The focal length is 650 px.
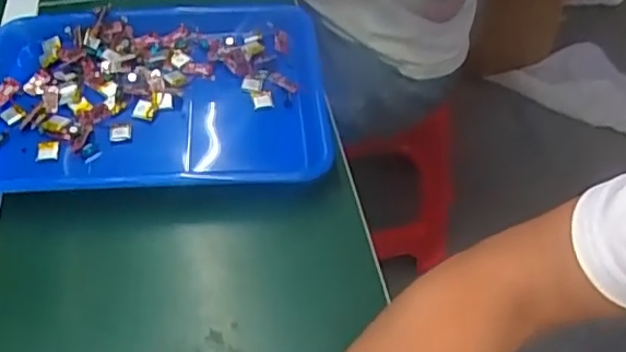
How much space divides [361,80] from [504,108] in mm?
618

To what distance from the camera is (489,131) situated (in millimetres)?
1410

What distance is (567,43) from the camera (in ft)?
5.872

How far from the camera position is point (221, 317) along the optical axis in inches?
18.42

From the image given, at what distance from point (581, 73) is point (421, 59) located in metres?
0.918

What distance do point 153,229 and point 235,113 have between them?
138 mm

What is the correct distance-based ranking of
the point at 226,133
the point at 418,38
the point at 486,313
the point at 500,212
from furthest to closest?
the point at 500,212 → the point at 418,38 → the point at 226,133 → the point at 486,313

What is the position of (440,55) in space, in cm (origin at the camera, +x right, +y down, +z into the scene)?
(18.1, -17.4, 95.1)

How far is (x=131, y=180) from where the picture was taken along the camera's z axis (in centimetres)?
51.3

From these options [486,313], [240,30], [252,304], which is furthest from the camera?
[240,30]

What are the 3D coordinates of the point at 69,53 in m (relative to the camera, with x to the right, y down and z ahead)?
(-0.252, -0.127, 0.640)

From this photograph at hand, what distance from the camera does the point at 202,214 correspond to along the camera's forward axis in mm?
542

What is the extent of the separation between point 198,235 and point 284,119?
0.446 feet

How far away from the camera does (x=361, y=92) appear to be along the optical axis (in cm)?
94.2

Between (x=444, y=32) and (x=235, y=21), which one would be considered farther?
(x=444, y=32)

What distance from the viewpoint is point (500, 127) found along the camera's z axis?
1419 mm

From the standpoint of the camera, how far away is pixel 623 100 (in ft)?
5.382

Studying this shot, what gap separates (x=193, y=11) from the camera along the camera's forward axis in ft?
2.242

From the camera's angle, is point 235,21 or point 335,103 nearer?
point 235,21

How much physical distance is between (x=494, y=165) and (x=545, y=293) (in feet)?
3.439

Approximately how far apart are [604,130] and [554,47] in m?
0.348

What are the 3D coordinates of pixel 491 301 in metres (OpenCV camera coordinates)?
(0.106, 0.075, 0.412)

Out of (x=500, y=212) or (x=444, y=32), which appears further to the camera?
(x=500, y=212)
